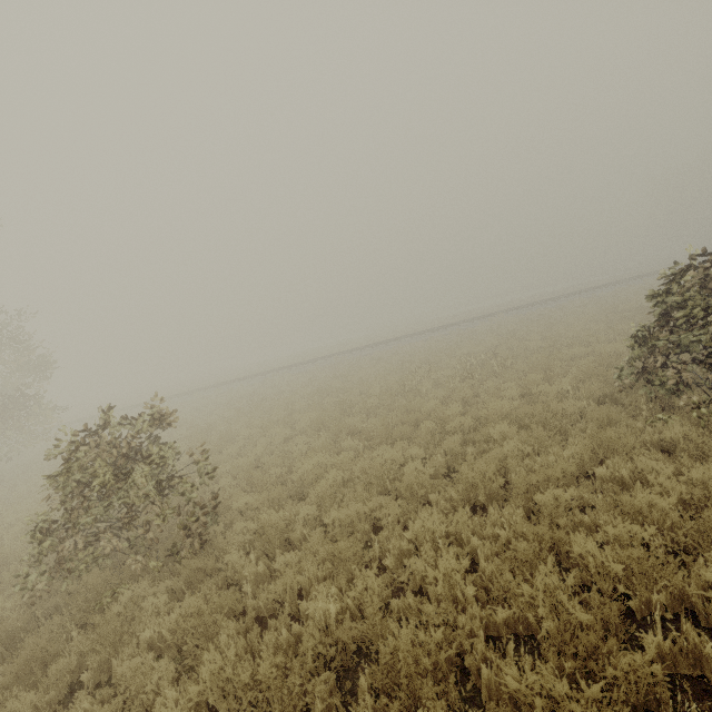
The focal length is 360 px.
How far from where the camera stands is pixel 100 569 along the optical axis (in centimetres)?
629

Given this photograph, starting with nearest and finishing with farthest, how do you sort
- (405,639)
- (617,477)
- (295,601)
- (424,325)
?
(405,639) < (295,601) < (617,477) < (424,325)

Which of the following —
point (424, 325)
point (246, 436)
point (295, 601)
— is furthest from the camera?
point (424, 325)

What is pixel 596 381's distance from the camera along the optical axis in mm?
9695

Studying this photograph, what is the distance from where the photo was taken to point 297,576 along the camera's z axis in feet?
15.4

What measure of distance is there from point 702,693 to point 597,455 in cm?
346

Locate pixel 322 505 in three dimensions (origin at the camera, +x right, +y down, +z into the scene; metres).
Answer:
(-0.65, 2.87, 6.83)

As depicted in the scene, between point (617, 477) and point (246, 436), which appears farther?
point (246, 436)

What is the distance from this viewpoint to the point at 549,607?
3.52 m

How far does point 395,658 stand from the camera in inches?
136

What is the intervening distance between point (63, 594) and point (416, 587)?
19.5 ft

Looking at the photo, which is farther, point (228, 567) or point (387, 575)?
point (228, 567)

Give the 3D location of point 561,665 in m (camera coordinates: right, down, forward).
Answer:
(1.67, 2.51, 2.89)

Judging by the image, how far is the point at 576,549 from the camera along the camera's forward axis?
12.8ft

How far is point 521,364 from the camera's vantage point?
13039 millimetres

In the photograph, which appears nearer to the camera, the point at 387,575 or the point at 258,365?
the point at 387,575

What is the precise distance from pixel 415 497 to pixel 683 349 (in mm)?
5889

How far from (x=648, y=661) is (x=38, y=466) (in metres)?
22.9

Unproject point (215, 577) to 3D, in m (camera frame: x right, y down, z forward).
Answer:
(-2.13, 3.36, 5.39)

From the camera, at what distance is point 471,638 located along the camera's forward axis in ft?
12.1
